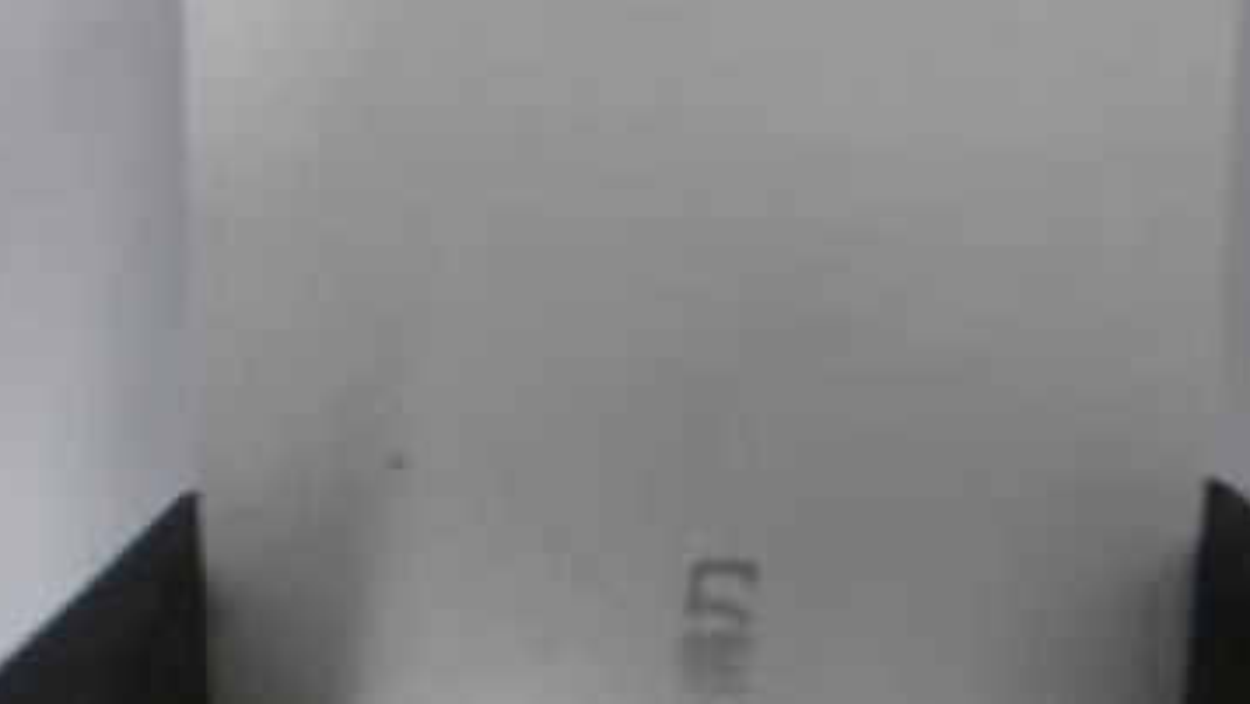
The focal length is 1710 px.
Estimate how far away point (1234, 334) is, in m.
0.137
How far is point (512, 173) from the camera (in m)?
0.104
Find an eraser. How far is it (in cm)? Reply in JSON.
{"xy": [712, 162], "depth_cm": 10.4}
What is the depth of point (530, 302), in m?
0.105
